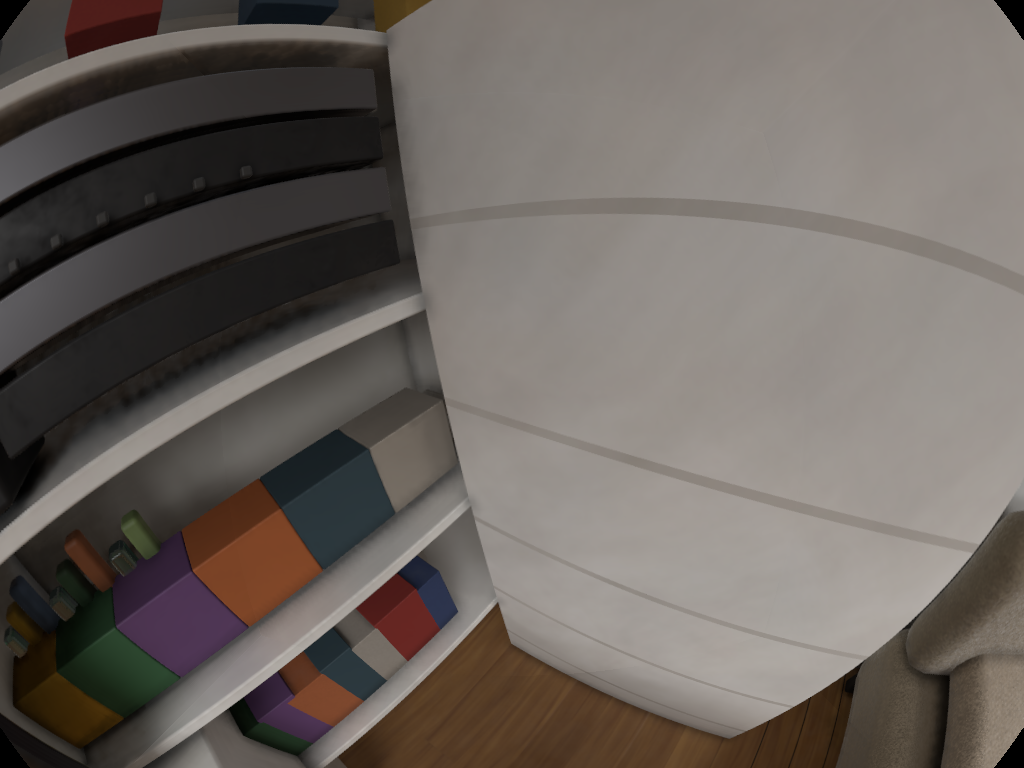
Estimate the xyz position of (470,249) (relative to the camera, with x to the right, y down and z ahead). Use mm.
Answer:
(-50, -161, 423)

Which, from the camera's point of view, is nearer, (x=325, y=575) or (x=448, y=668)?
(x=325, y=575)

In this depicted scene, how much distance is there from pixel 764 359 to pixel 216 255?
1.690ft

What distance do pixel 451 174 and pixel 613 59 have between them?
0.750 ft

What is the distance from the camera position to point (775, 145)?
19.1cm

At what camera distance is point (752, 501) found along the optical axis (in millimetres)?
335

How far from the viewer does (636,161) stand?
0.877 ft

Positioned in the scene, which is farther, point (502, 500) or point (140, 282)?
point (502, 500)

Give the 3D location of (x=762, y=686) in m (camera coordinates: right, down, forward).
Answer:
(0.489, 0.591, 0.433)

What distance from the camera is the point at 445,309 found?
497mm

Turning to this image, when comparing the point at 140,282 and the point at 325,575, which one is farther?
the point at 325,575

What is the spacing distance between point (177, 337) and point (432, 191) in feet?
1.104

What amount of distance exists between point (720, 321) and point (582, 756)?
46.11 inches

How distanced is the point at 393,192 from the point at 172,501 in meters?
0.942

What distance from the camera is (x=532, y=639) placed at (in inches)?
35.68

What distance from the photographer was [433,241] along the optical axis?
453 mm

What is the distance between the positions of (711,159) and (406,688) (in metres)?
1.075

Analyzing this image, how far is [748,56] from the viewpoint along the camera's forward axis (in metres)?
0.163

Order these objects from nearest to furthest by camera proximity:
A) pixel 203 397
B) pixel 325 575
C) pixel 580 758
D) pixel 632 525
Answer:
pixel 203 397 → pixel 632 525 → pixel 325 575 → pixel 580 758

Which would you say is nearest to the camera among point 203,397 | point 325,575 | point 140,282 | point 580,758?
point 140,282

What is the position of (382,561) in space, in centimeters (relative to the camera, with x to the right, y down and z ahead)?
(-22.4, 30.7, 56.6)

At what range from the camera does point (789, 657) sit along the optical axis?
37.1cm

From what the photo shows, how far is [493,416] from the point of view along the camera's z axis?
0.536m
